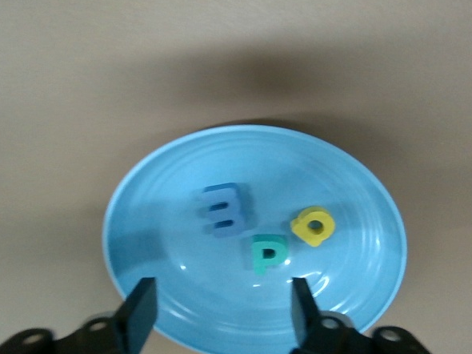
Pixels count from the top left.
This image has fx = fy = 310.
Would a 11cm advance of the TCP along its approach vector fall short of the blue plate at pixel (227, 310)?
No

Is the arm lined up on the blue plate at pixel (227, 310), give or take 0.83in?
No

